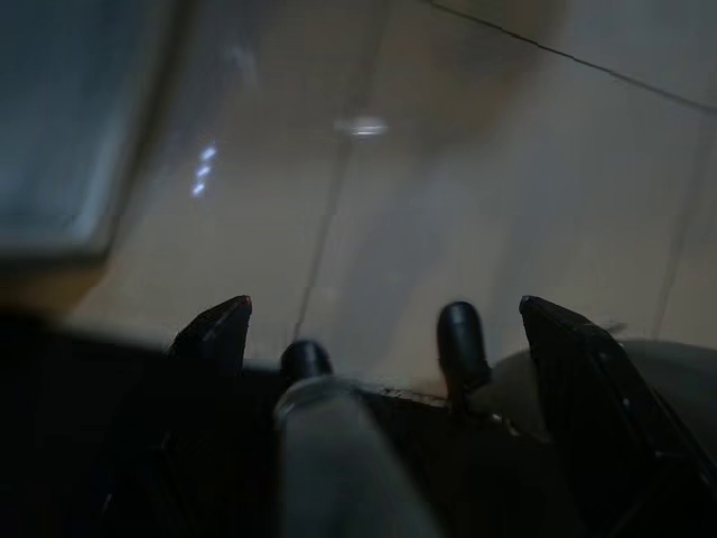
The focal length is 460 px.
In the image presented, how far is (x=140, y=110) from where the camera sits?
532mm

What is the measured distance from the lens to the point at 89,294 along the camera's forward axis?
0.530 m

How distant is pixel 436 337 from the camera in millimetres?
638

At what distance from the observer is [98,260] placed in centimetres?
52.5

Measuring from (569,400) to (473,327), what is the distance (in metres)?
0.541

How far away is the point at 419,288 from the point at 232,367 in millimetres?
545

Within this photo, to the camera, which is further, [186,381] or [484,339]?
[484,339]

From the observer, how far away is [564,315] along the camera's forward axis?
0.315 feet

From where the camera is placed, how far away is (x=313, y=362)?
578 mm

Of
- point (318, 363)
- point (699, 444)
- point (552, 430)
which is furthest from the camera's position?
point (318, 363)

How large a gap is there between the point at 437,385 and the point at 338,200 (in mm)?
291

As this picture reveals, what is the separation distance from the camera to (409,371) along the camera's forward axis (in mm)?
627

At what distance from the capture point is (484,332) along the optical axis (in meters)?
0.655

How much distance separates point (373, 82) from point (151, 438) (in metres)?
0.637

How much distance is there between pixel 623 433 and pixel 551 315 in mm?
31

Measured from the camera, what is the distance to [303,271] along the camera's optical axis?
1.964ft

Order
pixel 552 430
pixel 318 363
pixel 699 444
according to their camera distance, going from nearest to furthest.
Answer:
pixel 699 444 < pixel 552 430 < pixel 318 363

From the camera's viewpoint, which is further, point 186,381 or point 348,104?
point 348,104

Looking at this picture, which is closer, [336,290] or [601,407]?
[601,407]

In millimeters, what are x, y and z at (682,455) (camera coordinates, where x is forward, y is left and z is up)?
(63, -46, -27)

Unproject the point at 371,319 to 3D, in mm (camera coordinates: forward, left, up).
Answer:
(618, -13, -75)

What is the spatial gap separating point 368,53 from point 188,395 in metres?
0.645

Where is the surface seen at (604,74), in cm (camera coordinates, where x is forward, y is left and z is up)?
(72.9, -39.4, 30.9)
